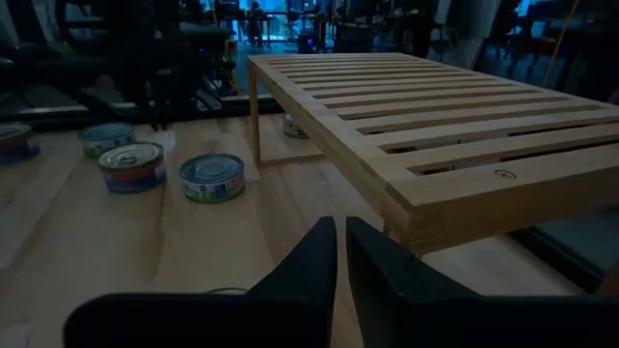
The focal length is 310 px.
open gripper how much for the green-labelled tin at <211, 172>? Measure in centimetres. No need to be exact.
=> 8 cm.
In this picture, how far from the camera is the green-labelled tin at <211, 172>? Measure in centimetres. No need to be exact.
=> 42 cm.
